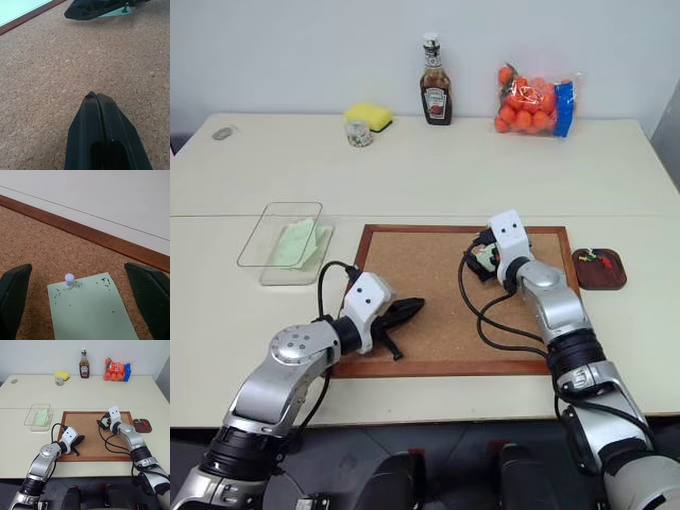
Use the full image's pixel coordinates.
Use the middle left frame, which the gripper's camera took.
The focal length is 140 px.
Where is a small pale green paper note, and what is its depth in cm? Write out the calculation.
Pixel: (91, 312)
Edge pixels: (51, 316), (124, 306)
Span in pixels = sqrt((124 - 51)^2 + (316 - 306)^2) = 74 px
Actual span: about 5.3 cm
Distance from the camera = focal length * actual span / span in pixels = 140 * 5.3 / 74 = 10.0 cm
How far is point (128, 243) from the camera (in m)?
0.14
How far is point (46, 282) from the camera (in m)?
0.11
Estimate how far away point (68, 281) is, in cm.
10.5
